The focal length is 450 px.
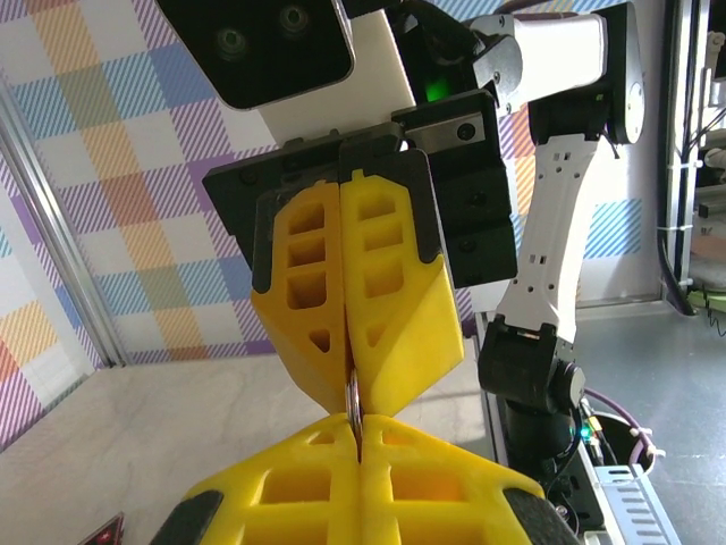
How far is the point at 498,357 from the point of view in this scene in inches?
16.62

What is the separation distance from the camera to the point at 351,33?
0.126 m

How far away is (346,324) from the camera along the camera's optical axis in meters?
0.104

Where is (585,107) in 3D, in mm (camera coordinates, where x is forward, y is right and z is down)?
(401, 208, -151)

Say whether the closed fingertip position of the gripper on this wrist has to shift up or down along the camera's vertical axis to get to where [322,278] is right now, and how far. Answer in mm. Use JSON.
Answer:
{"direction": "up", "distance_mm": 34}

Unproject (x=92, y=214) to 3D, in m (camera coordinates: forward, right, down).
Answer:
(0.821, -0.491, -0.112)

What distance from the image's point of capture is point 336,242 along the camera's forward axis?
11.6 cm

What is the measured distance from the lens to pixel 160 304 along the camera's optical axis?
878 millimetres

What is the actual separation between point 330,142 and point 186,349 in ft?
2.825

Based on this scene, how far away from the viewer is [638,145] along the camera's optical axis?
623 mm

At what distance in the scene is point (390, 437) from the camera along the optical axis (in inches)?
3.24

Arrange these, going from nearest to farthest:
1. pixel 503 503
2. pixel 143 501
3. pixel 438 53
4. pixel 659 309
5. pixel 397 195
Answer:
1. pixel 503 503
2. pixel 397 195
3. pixel 438 53
4. pixel 143 501
5. pixel 659 309

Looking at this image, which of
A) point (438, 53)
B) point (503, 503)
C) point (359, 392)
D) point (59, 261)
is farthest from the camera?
point (59, 261)

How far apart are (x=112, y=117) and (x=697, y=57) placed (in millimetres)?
856

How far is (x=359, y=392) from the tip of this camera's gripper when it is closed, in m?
0.010

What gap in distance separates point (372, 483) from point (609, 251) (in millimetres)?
738

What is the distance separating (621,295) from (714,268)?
0.412 feet

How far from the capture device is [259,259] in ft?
0.394

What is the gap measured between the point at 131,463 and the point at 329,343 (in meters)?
0.605

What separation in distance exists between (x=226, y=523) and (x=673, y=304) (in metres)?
0.771

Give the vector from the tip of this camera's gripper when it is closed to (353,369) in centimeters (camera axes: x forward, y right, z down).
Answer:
(0.7, -0.2, -1.4)

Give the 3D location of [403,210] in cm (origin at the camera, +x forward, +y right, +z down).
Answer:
(11.6, 1.2, -1.7)

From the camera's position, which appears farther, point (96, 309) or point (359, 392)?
point (96, 309)

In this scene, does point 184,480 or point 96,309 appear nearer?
point 184,480

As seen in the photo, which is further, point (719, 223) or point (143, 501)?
point (719, 223)

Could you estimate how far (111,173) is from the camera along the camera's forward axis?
0.783m

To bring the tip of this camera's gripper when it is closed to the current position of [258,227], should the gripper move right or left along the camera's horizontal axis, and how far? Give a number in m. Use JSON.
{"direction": "left", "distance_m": 0.029}
